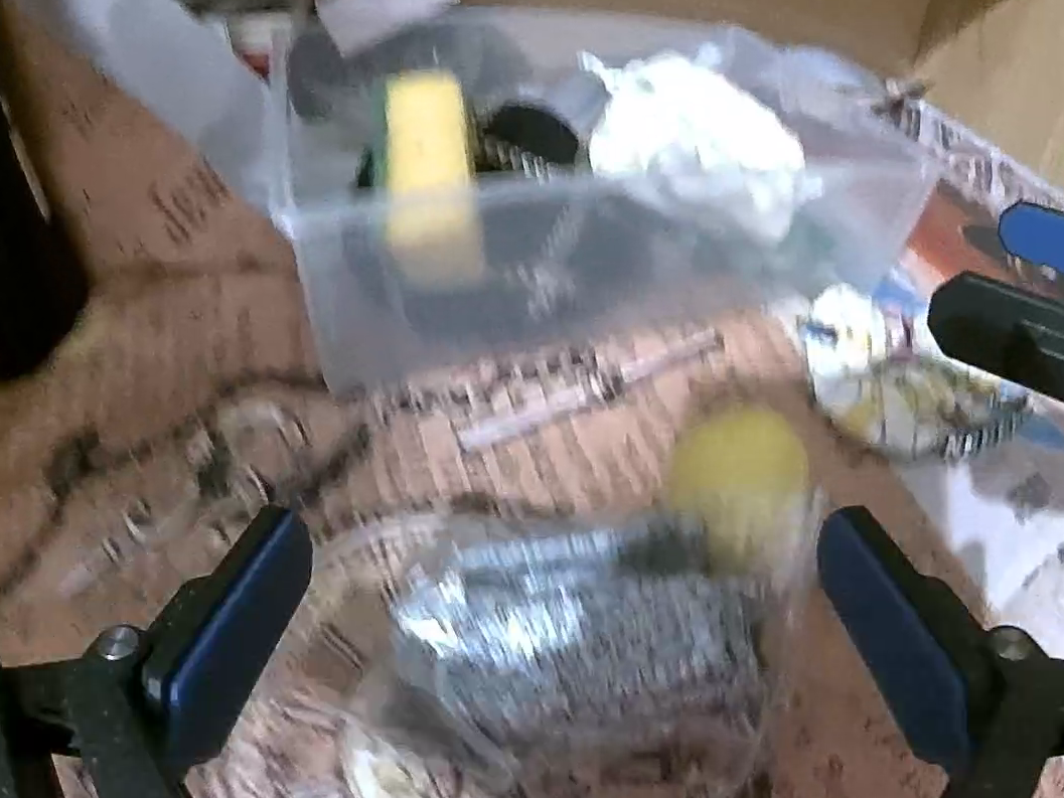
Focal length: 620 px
Q: Can you estimate how wide the yellow sponge at pixel (434, 233) actually is?
A: Around 0.026 m.
Q: What's the range from the camera to the yellow sponge at pixel (434, 233)?
A: Around 0.155 m.
